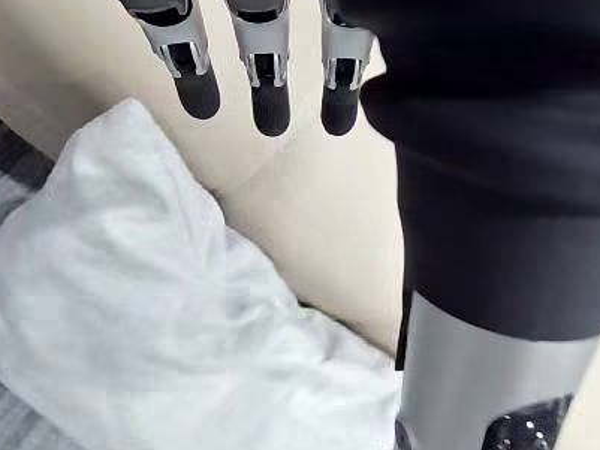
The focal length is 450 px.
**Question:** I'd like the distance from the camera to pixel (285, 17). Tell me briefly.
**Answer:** I'd estimate 5.7 inches.

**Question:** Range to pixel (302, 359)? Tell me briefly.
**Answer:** It's 16.7 inches away.

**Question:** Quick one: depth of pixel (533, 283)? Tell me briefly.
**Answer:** It's 2.4 inches away.

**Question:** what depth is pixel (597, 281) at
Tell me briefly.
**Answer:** I'd say 2.3 inches.

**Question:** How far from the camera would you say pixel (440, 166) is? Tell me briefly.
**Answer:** I'd say 2.5 inches.

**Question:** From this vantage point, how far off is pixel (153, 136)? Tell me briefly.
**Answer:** Its depth is about 13.6 inches.

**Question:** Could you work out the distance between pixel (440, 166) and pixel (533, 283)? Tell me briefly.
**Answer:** I'd say 0.8 inches.

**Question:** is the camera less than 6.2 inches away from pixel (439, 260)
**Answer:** yes

